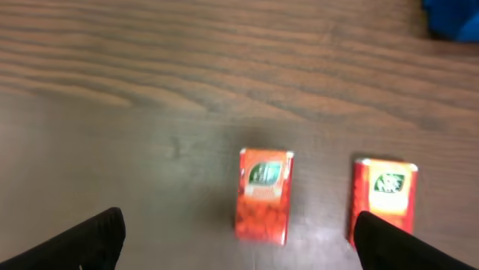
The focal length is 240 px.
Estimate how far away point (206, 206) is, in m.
0.18
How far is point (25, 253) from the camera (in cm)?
6.5
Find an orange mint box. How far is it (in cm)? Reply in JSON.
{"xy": [265, 164], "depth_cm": 16.8}
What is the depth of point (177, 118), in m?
0.19
